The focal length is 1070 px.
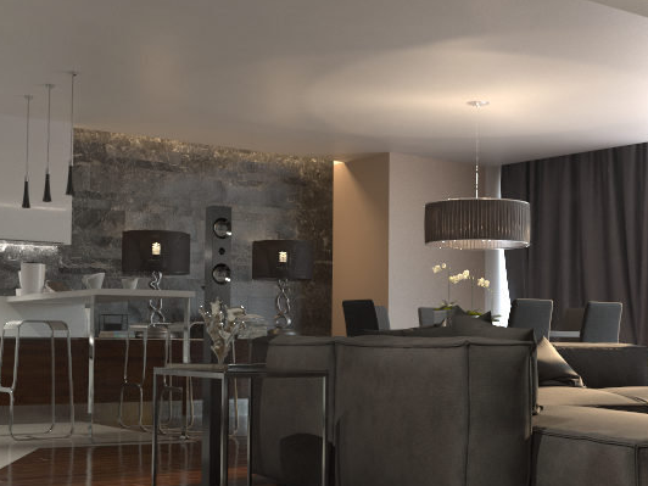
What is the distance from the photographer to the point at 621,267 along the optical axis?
1005 cm

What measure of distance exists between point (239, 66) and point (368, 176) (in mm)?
3547

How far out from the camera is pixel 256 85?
780 cm

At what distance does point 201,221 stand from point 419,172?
2179 millimetres

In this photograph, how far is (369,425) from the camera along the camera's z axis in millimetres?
3933

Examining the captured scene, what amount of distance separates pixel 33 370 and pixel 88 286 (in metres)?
1.54

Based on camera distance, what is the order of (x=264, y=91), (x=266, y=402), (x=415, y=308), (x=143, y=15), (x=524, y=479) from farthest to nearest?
(x=415, y=308) > (x=264, y=91) > (x=143, y=15) > (x=266, y=402) > (x=524, y=479)

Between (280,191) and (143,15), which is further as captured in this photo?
(280,191)

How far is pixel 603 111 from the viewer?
837 cm

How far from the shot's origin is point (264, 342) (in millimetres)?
5181

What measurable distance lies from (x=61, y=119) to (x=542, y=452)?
6.59 m

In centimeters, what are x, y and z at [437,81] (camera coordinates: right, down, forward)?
(80, -113, 752)

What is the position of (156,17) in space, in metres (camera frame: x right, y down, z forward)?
(-0.94, -1.28, 6.21)

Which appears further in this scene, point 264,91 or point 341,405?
point 264,91

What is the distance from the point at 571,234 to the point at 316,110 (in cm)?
331

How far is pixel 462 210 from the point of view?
7.75 metres

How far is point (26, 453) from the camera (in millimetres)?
6354

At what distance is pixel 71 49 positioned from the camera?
6937 mm

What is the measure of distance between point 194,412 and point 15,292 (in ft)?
5.95

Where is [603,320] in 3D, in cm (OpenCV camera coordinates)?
(197, 55, 743)

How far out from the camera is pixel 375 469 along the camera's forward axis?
12.7 ft

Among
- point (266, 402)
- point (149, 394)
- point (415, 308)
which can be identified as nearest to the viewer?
point (266, 402)

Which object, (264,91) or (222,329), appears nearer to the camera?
(222,329)
